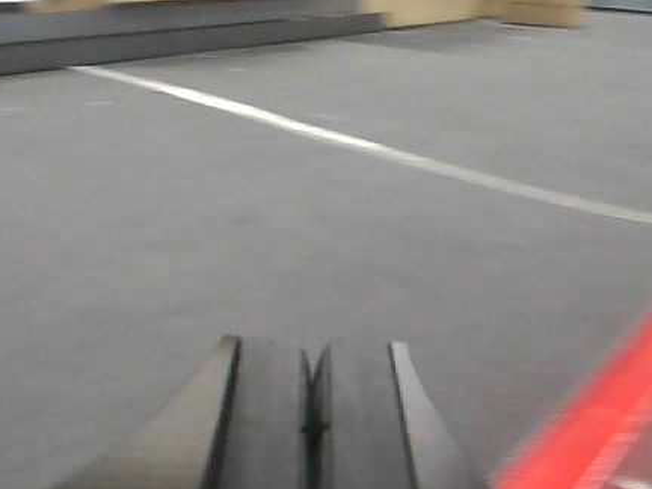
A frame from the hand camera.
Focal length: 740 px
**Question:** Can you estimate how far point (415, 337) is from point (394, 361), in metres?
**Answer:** 0.305 m

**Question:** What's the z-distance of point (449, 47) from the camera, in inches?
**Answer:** 56.2 in

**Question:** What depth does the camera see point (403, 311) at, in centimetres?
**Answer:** 44.7 cm

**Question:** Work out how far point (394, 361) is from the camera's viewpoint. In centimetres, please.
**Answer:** 11.8 cm

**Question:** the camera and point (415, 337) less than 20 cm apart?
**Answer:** No

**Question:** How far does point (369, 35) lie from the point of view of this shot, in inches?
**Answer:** 60.9 in

